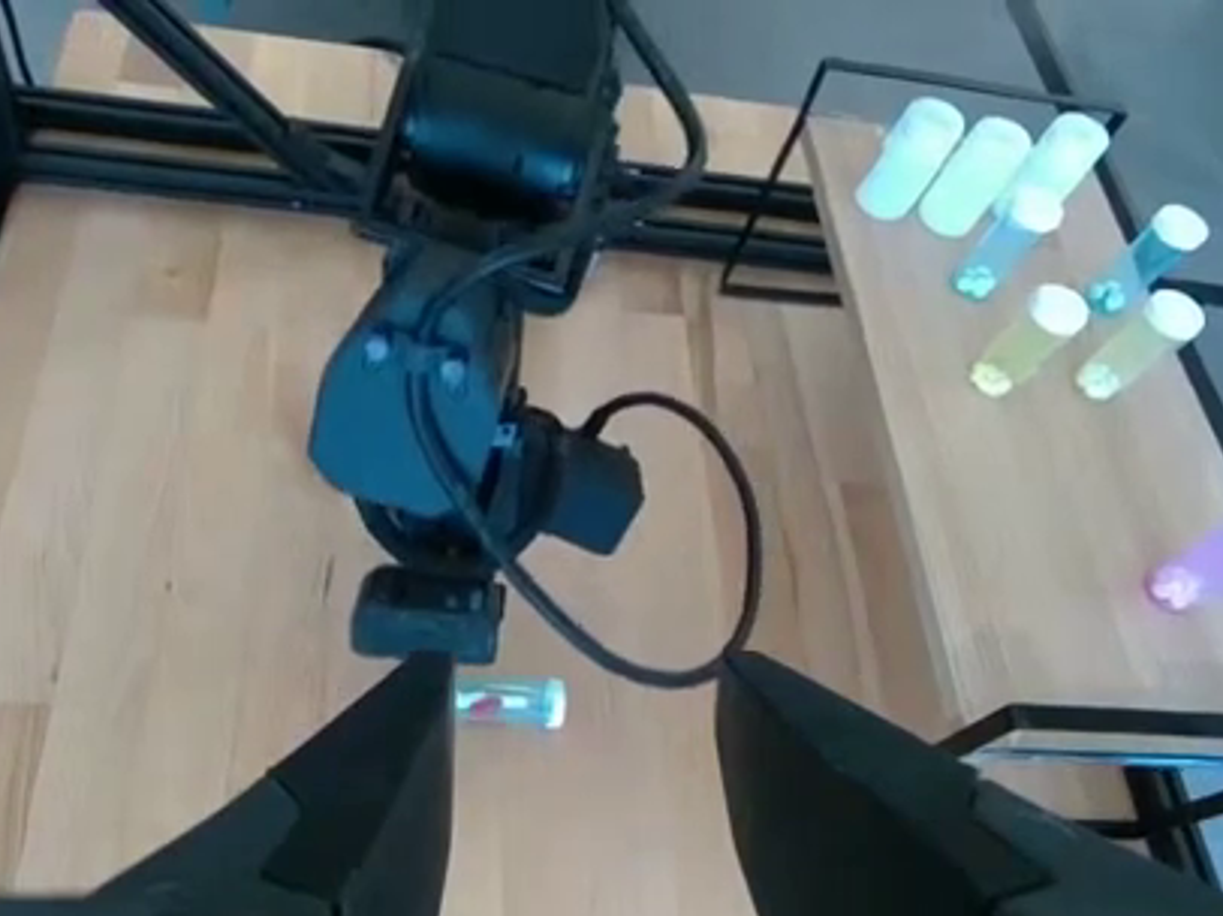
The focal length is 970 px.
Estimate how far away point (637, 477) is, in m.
0.414
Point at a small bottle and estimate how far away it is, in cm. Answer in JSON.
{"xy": [1055, 317], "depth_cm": 46.1}
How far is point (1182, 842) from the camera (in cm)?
54.3
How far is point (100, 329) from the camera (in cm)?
61.7
